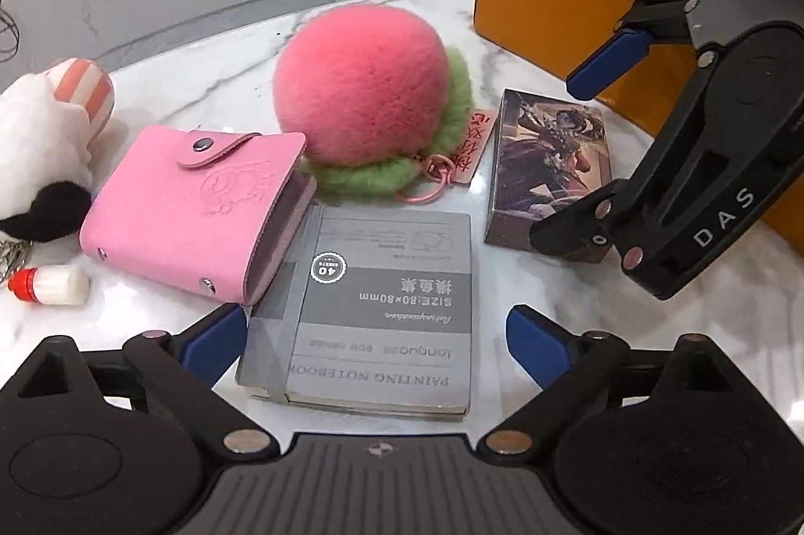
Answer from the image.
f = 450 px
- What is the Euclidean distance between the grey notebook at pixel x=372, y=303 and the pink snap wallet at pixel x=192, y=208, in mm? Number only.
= 83
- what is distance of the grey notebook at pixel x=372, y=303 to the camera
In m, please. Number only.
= 0.165
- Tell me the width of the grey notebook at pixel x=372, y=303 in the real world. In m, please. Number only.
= 0.081
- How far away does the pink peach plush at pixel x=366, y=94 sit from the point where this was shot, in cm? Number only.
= 17.5
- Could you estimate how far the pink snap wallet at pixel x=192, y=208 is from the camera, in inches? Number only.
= 6.8
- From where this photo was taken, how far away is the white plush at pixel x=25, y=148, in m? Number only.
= 0.165
